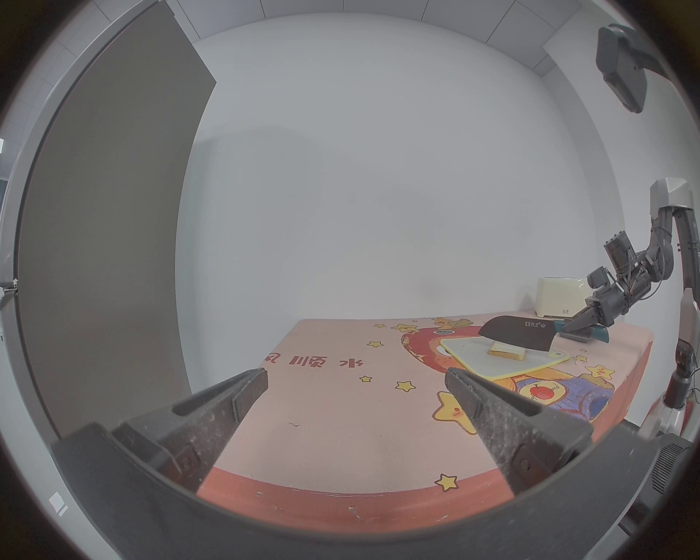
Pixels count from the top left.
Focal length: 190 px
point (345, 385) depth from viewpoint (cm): 27
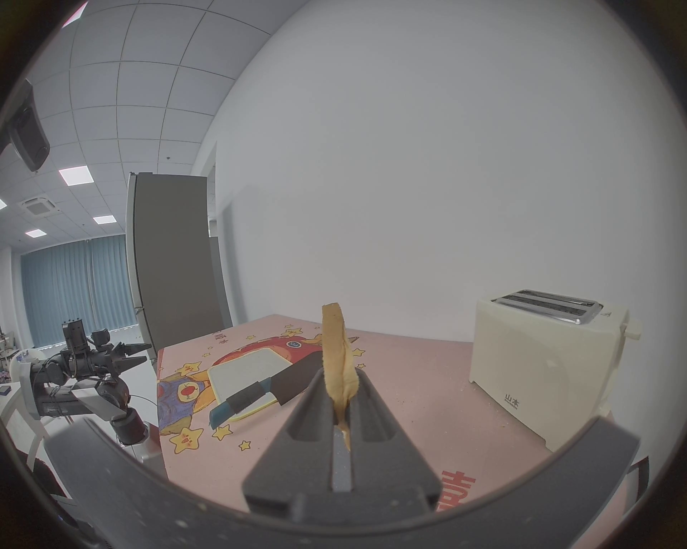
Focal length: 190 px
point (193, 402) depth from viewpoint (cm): 28
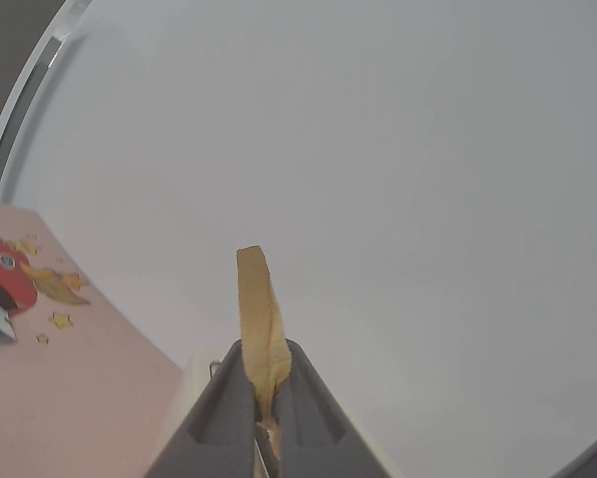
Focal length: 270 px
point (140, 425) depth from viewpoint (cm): 25
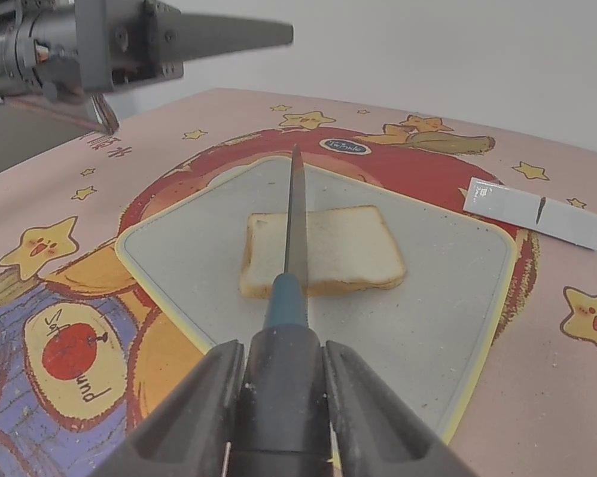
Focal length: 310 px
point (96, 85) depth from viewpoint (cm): 11
